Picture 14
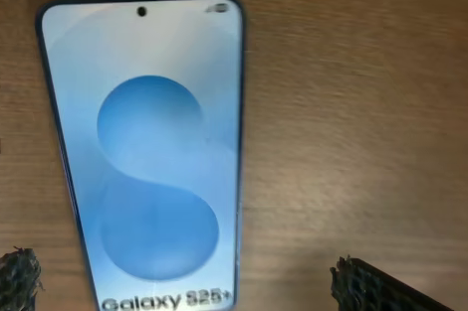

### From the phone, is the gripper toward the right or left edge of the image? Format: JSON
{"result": "right"}

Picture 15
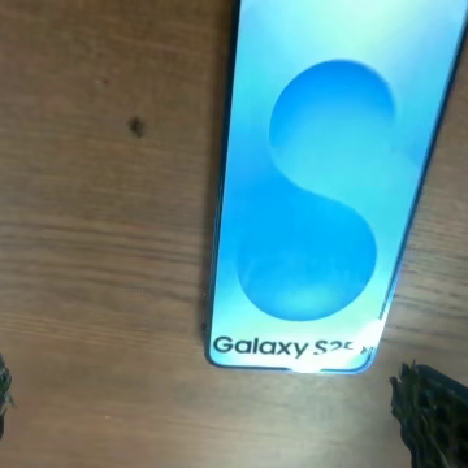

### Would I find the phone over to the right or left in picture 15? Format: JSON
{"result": "right"}

